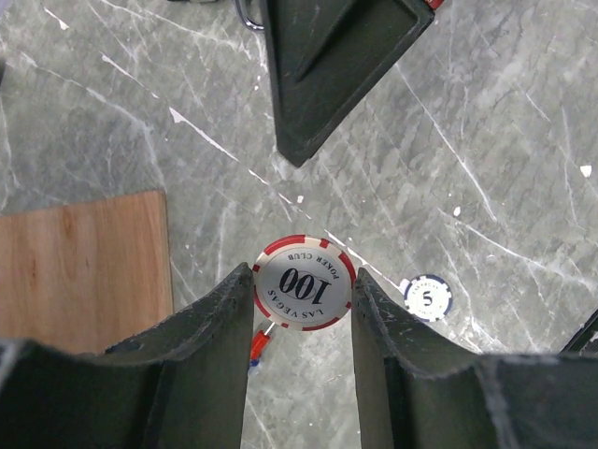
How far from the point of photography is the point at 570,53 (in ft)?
1.057

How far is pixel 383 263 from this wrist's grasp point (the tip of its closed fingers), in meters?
0.223

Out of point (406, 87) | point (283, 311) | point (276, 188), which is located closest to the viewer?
point (283, 311)

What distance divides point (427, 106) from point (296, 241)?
0.866ft

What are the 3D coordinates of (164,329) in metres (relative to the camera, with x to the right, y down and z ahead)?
(-0.029, 0.023, 0.089)

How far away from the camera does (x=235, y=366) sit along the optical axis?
0.348ft

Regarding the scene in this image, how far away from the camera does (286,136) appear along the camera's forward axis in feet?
0.557

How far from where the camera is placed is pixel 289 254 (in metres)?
0.148

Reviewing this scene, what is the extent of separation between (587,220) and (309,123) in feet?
0.903

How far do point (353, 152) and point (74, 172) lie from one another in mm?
318

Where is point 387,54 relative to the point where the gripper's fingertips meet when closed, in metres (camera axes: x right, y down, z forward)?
(0.029, -0.079, -0.007)

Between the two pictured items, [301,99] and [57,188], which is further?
[57,188]

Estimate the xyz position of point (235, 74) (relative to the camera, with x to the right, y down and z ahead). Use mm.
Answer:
(-63, -152, 414)

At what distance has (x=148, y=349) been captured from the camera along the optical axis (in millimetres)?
76

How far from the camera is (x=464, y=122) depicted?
34.5cm

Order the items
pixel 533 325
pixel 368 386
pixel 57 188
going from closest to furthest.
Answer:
pixel 368 386, pixel 533 325, pixel 57 188

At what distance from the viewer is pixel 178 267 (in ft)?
1.381

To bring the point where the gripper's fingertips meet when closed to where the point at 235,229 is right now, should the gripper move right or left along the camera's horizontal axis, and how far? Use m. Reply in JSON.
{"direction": "left", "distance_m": 0.065}

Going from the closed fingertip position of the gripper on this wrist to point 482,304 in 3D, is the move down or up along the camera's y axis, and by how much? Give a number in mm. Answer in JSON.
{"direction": "down", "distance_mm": 49}

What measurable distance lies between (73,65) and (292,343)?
0.401 m

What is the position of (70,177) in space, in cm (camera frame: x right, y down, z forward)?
(-25.7, -5.3, 46.9)

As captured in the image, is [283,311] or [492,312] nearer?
[283,311]

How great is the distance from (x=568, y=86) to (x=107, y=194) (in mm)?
459

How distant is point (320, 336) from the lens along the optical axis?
0.373 metres

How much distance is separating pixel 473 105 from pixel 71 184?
1.412 ft

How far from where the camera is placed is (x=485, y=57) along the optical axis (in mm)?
343

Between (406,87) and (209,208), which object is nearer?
(406,87)
